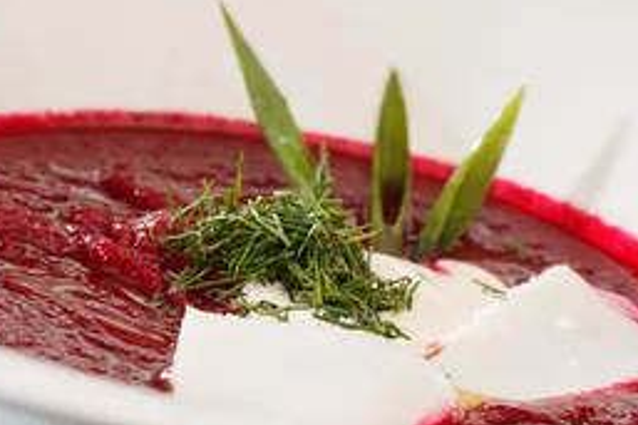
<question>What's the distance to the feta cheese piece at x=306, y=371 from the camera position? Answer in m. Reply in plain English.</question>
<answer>Looking through the camera, the feta cheese piece at x=306, y=371 is about 0.405 metres away.</answer>
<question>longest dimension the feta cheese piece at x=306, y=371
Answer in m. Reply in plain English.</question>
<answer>Lengthwise, the feta cheese piece at x=306, y=371 comes in at around 0.041 metres.</answer>
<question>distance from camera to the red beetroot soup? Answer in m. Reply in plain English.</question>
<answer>The distance from the camera to the red beetroot soup is 0.454 metres.</answer>
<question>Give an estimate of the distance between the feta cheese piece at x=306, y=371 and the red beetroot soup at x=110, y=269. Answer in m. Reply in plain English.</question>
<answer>The feta cheese piece at x=306, y=371 and the red beetroot soup at x=110, y=269 are 0.061 metres apart.</answer>
